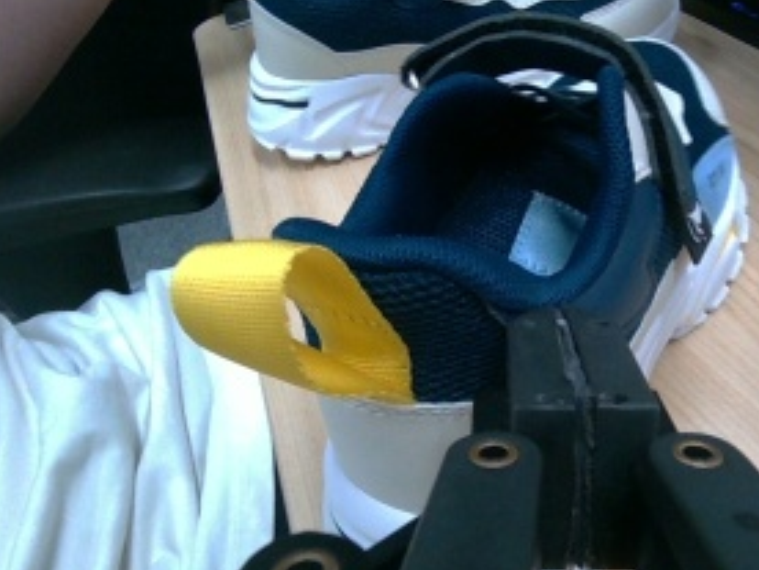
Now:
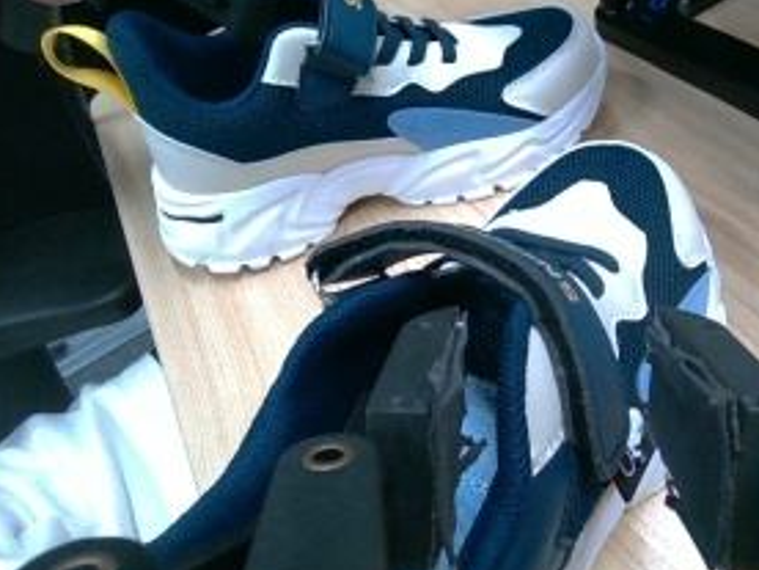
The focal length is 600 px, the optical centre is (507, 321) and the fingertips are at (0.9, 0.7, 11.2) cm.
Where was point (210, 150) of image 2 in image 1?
[310, 33]
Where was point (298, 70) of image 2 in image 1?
out of view
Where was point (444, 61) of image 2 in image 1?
out of view
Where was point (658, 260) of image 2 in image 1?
[693, 110]
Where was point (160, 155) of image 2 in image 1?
[263, 38]
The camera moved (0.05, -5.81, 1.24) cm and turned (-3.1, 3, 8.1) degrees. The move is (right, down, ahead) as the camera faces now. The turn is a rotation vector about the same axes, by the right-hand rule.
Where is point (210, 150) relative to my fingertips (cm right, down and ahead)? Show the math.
Match in image 1: (310, 33)
Lens distortion: small
Without the rotation = (310, 33) rotated by (3.1, -3, -8.1) degrees = (225, 20)
Parallax in y = 20 - 150 = -130 px
Pixels from centre = 20 - 321 = -301 px
Depth = (focal length * move down - pixels from centre * move ahead) / parallax = (600 * (-5.81) - (-301) * 1.24) / (-130) = (-3486 - (-373.24)) / (-130) = -3112.76 / (-130) = 23.9 cm
Right of the camera = (x - centre x) * depth / focal length = (210 - 507) * 23.9 / 600 = -11.8 cm
Down from the camera = (y - centre y) * depth / focal length = (150 - 321) * 23.9 / 600 = -6.8 cm
From the fingertips = (right, down, depth) - fingertips = (-11.8, -6.8, 23.9) - (0.9, 0.7, 11.2) = (-12.7, -7.5, 12.7) cm
If I closed now, would that point be between the fingertips? no
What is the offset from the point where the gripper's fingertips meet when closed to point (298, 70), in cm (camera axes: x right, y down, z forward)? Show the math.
Match in image 1: out of view, so can't triangulate
Depth by eye: about 22.5 cm
Right of the camera = (x - centre x) * depth / focal length = (298 - 507) * 22.5 / 600 = -7.8 cm
Down from the camera = (y - centre y) * depth / focal length = (70 - 321) * 22.5 / 600 = -9.4 cm
From the fingertips = (right, down, depth) - fingertips = (-7.8, -9.4, 22.5) - (0.9, 0.7, 11.2) = (-8.7, -10.1, 11.3) cm
If I closed now, would that point be between the fingertips? no
